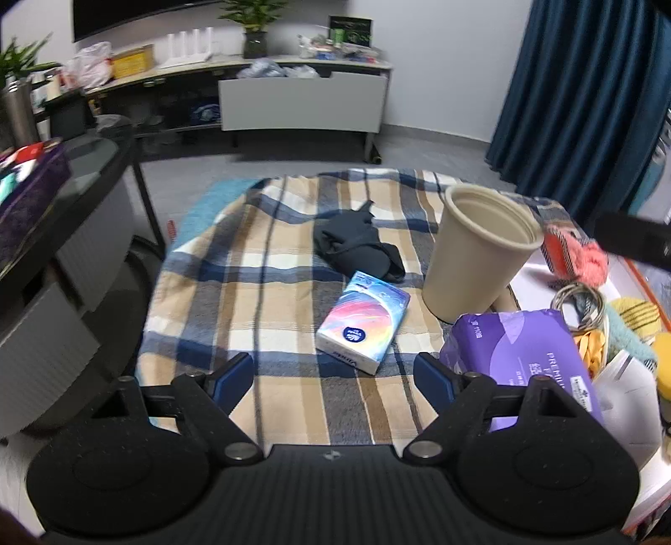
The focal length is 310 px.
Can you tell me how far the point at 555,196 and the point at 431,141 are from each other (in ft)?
2.204

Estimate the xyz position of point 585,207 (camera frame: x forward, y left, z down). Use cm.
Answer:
(70.6, -76.1, -24.6)

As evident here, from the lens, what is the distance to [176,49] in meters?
0.816

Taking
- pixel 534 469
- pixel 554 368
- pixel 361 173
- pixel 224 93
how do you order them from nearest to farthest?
pixel 534 469 → pixel 554 368 → pixel 361 173 → pixel 224 93

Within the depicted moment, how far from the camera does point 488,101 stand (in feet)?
3.637

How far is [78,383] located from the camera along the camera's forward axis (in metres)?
0.405

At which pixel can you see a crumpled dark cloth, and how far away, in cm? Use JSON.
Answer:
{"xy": [356, 245], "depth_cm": 23.4}

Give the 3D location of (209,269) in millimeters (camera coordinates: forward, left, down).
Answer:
(232, 102, -14)

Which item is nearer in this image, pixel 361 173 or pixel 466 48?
pixel 361 173

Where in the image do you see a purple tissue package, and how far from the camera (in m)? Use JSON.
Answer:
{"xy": [520, 356], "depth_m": 0.148}

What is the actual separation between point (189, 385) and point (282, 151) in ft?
3.749

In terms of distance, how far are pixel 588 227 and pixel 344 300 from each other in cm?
92.8

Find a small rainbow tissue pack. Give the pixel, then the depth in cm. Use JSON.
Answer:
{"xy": [363, 322], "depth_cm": 20.1}

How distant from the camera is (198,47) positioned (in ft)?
2.739

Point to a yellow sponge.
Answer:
(662, 356)

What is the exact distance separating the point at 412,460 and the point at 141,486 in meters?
0.055

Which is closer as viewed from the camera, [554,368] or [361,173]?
[554,368]

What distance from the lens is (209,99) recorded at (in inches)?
33.50

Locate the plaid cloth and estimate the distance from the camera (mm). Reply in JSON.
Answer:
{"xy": [260, 294], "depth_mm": 232}

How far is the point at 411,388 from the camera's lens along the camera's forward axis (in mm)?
194

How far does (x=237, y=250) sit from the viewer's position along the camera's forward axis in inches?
10.09

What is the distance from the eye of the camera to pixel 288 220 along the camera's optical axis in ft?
0.951

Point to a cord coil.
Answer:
[581, 299]
